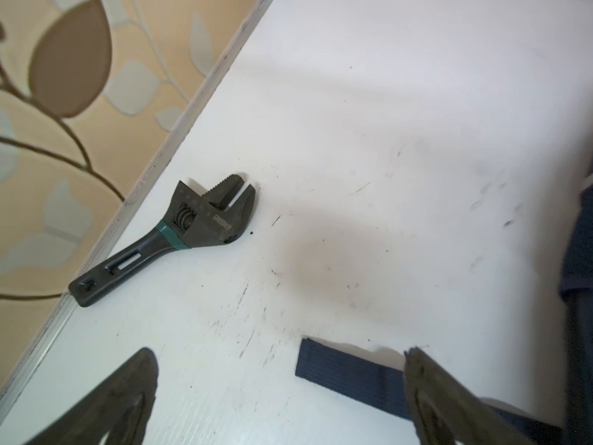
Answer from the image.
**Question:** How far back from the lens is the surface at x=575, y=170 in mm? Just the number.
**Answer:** 211

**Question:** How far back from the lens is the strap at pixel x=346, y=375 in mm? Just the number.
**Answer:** 178

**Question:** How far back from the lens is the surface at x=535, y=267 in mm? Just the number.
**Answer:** 189

